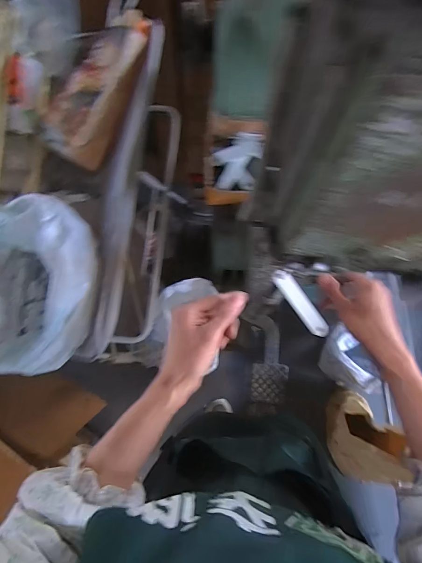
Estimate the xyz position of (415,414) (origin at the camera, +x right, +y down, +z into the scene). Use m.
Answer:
(0.206, 0.134, 0.331)

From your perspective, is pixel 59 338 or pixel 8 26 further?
pixel 8 26

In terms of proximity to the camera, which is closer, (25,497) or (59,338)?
(25,497)

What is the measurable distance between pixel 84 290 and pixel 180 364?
0.926 ft

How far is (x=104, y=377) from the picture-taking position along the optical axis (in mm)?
1116

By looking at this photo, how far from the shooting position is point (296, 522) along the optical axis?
296 mm

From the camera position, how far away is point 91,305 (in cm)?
55.7

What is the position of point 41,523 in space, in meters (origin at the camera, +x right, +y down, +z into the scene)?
(-0.148, 0.210, 0.286)

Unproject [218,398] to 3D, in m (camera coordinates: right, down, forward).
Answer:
(0.029, 0.462, 1.298)

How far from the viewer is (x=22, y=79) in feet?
2.417

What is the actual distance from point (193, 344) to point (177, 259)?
3.464 ft

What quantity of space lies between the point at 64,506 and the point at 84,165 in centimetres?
64.4

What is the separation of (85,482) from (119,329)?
37.19 inches

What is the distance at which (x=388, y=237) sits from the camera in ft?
0.549

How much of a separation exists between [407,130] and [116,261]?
0.498m

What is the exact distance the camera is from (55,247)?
1.599ft

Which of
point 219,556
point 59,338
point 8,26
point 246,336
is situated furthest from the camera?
point 246,336

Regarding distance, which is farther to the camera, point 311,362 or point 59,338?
point 311,362

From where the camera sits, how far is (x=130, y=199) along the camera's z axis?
596 mm

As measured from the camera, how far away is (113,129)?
0.709 metres

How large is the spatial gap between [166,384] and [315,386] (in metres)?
1.324

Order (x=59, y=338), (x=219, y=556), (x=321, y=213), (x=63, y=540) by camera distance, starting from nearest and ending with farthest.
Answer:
(x=321, y=213), (x=219, y=556), (x=63, y=540), (x=59, y=338)

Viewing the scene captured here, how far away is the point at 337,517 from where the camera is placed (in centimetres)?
38.2
